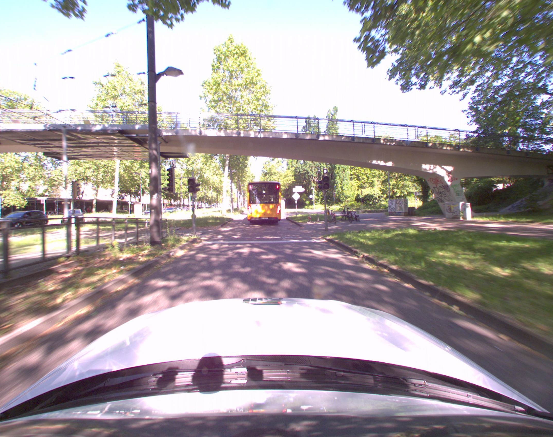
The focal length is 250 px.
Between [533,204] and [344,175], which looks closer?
[533,204]

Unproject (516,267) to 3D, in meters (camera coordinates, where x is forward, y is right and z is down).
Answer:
(5.09, 4.50, 0.89)

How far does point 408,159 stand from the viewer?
1658 centimetres

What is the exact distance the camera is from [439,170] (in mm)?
16910

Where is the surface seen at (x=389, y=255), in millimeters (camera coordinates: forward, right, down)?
(6393, 2759, 873)

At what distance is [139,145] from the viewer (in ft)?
44.5

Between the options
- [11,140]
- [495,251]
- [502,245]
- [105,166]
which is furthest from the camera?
[105,166]

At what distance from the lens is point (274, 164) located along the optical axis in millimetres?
57242

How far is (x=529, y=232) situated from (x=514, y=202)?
1475cm

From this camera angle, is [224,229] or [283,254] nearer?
[283,254]

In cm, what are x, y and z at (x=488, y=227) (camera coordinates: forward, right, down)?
(1105, 878, 33)

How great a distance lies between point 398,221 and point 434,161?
477cm

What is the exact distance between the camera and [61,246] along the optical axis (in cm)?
901

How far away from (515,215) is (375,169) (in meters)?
7.98

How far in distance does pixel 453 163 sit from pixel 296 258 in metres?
15.6

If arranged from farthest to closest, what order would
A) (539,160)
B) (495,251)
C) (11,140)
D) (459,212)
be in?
(539,160) → (459,212) → (11,140) → (495,251)

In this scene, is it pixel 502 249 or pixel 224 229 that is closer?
pixel 502 249

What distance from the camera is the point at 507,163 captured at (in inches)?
698

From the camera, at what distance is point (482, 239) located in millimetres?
7896

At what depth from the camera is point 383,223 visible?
50.2ft

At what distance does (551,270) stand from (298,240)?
24.1 feet

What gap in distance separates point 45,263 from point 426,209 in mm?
25524

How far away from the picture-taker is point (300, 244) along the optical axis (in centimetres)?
987
